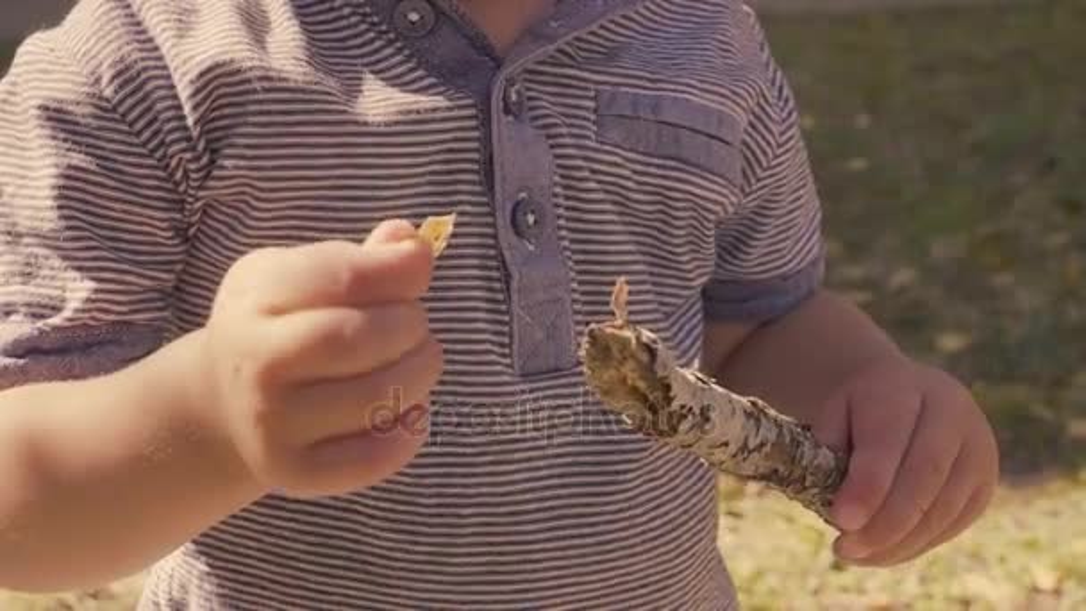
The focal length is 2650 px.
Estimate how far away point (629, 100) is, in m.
0.918
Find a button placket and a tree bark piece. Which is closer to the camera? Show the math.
Button placket: at (531, 234), depth ≈ 88.8 cm
Tree bark piece: at (706, 415), depth ≈ 74.8 cm
Comparison: 74.8 < 88.8
Answer: tree bark piece
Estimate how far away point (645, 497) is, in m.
0.936
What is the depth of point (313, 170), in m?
0.864
